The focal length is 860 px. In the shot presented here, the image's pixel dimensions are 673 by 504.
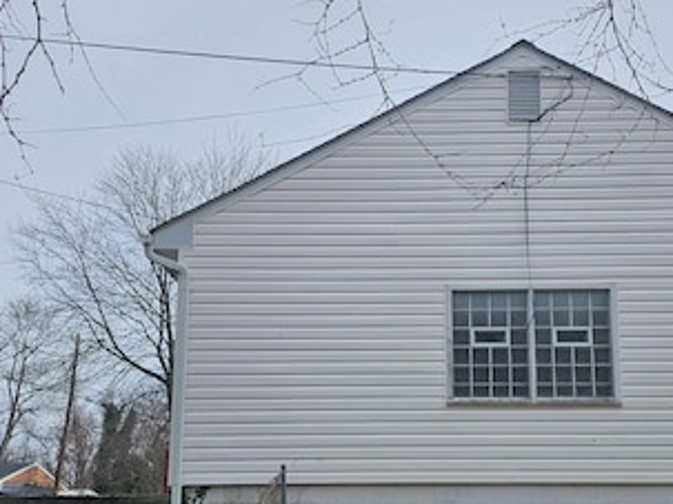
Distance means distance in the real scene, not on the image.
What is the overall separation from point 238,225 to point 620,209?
4.78 m

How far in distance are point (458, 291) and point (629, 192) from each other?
2.50 m

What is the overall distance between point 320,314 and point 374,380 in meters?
1.06

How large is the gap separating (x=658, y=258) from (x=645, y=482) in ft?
8.99

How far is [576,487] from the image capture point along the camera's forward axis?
9.80 meters

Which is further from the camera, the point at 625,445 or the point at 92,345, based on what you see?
the point at 92,345

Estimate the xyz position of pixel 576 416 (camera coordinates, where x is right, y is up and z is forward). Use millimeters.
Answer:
(2854, -1953, 9918)

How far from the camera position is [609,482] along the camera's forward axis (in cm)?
970

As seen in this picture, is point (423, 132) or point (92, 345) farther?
point (92, 345)

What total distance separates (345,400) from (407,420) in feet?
2.57

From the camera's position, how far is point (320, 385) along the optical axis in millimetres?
10289

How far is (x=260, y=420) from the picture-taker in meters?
10.3

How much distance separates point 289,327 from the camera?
10519 mm

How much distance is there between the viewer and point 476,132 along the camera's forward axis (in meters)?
11.1

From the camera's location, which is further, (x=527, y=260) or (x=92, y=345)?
(x=92, y=345)

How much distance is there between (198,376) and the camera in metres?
10.5

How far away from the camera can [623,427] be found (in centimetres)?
983

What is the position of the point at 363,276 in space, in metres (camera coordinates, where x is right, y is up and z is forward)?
(0.34, -0.31, 10.63)

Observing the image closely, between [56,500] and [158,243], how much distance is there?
3449 mm

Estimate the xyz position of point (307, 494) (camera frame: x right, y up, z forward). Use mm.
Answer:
(-342, -2884, 10046)

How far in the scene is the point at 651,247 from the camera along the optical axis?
10430 millimetres
